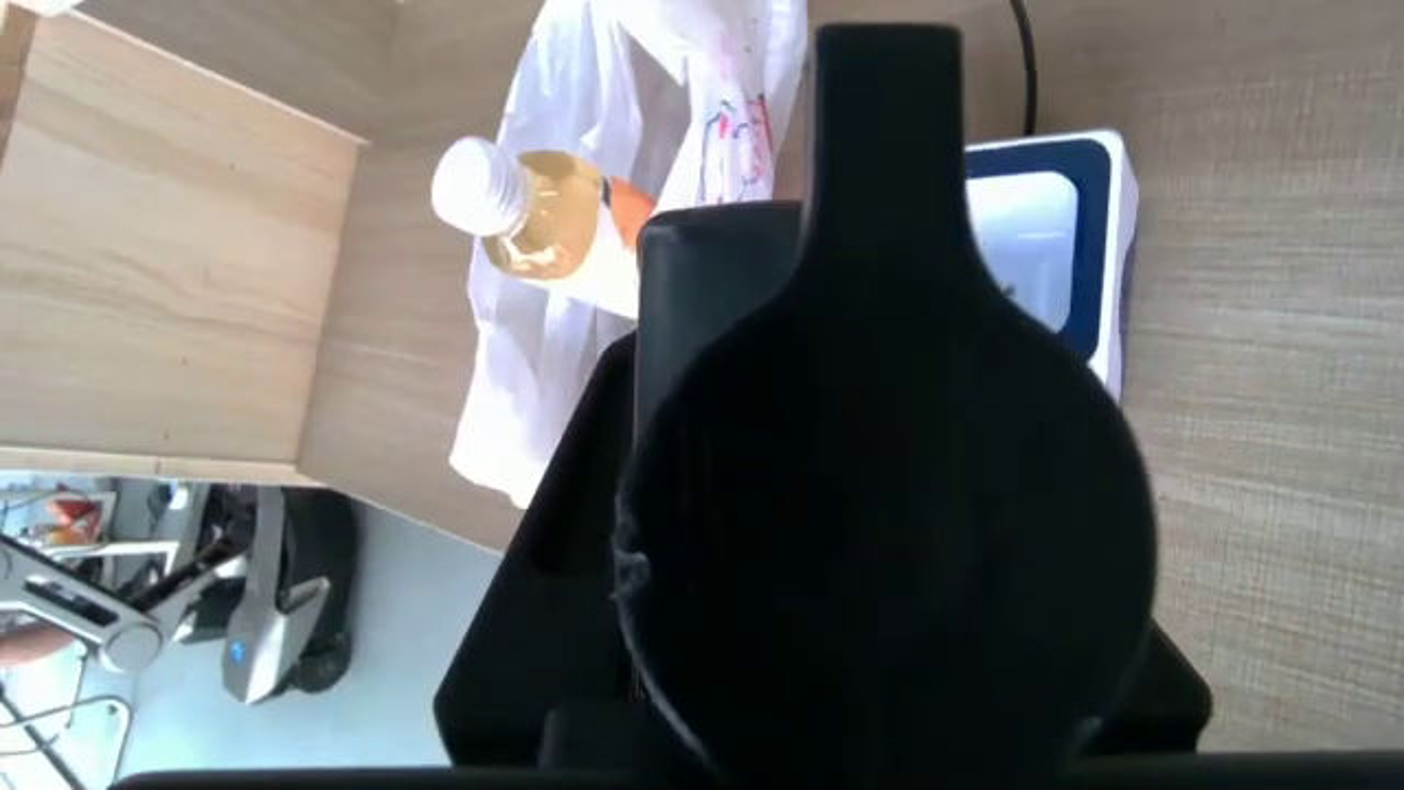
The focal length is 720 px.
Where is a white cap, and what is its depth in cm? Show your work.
Pixel: (479, 194)
Edges: (463, 228), (501, 152)
Size in pixels = √((501 - 463)² + (228 - 152)²) = 85 px
Actual size ≈ 3.8 cm
Depth = focal length · actual size / size in pixels = 720 · 3.8 / 85 = 32.2 cm
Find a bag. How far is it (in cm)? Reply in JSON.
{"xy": [586, 110], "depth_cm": 48.4}
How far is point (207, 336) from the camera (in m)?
0.622
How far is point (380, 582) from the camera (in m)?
1.750
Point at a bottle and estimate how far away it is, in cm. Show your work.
Pixel: (553, 216)
Edges: (524, 277), (568, 155)
Size in pixels = √((568 - 524)² + (277 - 155)²) = 130 px
Actual size ≈ 6.1 cm
Depth = focal length · actual size / size in pixels = 720 · 6.1 / 130 = 33.8 cm
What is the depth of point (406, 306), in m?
0.645
